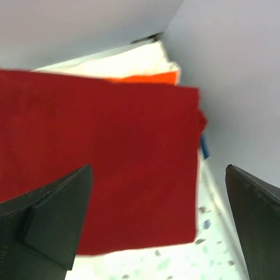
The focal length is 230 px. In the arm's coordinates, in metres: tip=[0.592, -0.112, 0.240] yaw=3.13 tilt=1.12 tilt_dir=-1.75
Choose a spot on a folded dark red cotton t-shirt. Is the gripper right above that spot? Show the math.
Folded dark red cotton t-shirt: pixel (118, 169)
Going straight down, the gripper lands at: (120, 181)
Offset right in the picture ~ -0.004 m
Offset up in the picture ~ 0.015 m
Picture right, in the arm's axes = (cos(yaw), sin(yaw)) = (cos(3.13), sin(3.13)) = (-1.000, 0.012)
Picture up, in the arm's axes = (-sin(yaw), cos(yaw)) = (-0.012, -1.000)
Move = offset right * picture right + offset up * picture up = -0.004 * (-1.000, 0.012) + 0.015 * (-0.012, -1.000) = (0.004, -0.015) m
New position = tip + move = (0.592, -0.112) + (0.004, -0.015) = (0.596, -0.127) m
Distance to move = sqrt(0.004**2 + (-0.015)**2) = 0.016 m
Lined up (within 0.02 m)? 0.016 < 0.02, so yes
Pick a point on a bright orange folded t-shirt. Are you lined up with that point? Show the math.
Bright orange folded t-shirt: pixel (144, 77)
Going straight down, the gripper lands at: (120, 181)
Offset right in the picture ~ 0.025 m
Offset up in the picture ~ 0.141 m
Picture right, in the arm's axes = (cos(yaw), sin(yaw)) = (cos(3.13), sin(3.13)) = (-1.000, 0.012)
Picture up, in the arm's axes = (-sin(yaw), cos(yaw)) = (-0.012, -1.000)
Move = offset right * picture right + offset up * picture up = 0.025 * (-1.000, 0.012) + 0.141 * (-0.012, -1.000) = (-0.027, -0.141) m
New position = tip + move = (0.592, -0.112) + (-0.027, -0.141) = (0.565, -0.253) m
Distance to move = sqrt((-0.027)**2 + (-0.141)**2) = 0.144 m
Lined up (within 0.02 m)? 0.144 >= 0.02, so no
